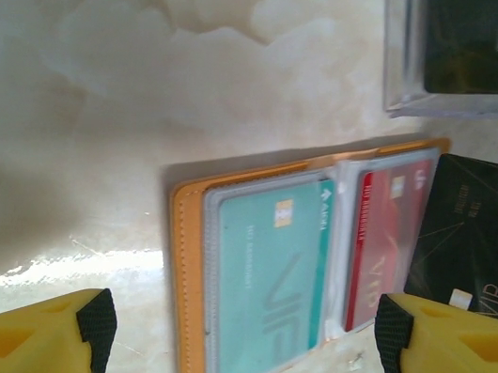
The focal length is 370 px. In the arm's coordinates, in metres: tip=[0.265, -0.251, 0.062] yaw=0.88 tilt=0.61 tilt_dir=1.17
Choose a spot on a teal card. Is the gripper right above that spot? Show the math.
Teal card: pixel (274, 232)
Spot straight below the gripper: (178, 245)
Error right in the picture ≈ 0.037 m
Error up in the picture ≈ -0.003 m
Picture right, in the arm's axes = (cos(yaw), sin(yaw)) = (cos(0.88), sin(0.88)) = (0.637, 0.771)
Picture up, in the arm's axes = (-sin(yaw), cos(yaw)) = (-0.771, 0.637)
Move = error right · picture right + error up · picture up = 0.037 · (0.637, 0.771) + (-0.003) · (-0.771, 0.637) = (0.026, 0.027) m
Target = tip + move = (0.265, -0.251) + (0.026, 0.027) = (0.291, -0.224) m
Distance to move = √(0.026² + 0.027²) = 0.037 m
Lined up (within 0.02 m)? 0.037 ≥ 0.02, so no
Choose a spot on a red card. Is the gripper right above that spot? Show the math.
Red card: pixel (394, 193)
Spot straight below the gripper: (178, 245)
Error right in the picture ≈ 0.108 m
Error up in the picture ≈ 0.001 m
Picture right, in the arm's axes = (cos(yaw), sin(yaw)) = (cos(0.88), sin(0.88)) = (0.637, 0.771)
Picture up, in the arm's axes = (-sin(yaw), cos(yaw)) = (-0.771, 0.637)
Move = error right · picture right + error up · picture up = 0.108 · (0.637, 0.771) + 0.001 · (-0.771, 0.637) = (0.068, 0.084) m
Target = tip + move = (0.265, -0.251) + (0.068, 0.084) = (0.333, -0.167) m
Distance to move = √(0.068² + 0.084²) = 0.108 m
Lined up (within 0.02 m)? 0.108 ≥ 0.02, so no
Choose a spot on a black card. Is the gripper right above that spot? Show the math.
Black card: pixel (488, 209)
Spot straight below the gripper: (178, 245)
Error right in the picture ≈ 0.145 m
Error up in the picture ≈ -0.006 m, ignoring height (the point only appears above the landing spot because of the viewpoint)
Picture right, in the arm's axes = (cos(yaw), sin(yaw)) = (cos(0.88), sin(0.88)) = (0.637, 0.771)
Picture up, in the arm's axes = (-sin(yaw), cos(yaw)) = (-0.771, 0.637)
Move = error right · picture right + error up · picture up = 0.145 · (0.637, 0.771) + (-0.006) · (-0.771, 0.637) = (0.097, 0.108) m
Target = tip + move = (0.265, -0.251) + (0.097, 0.108) = (0.362, -0.143) m
Distance to move = √(0.097² + 0.108²) = 0.145 m
Lined up (within 0.02 m)? 0.145 ≥ 0.02, so no
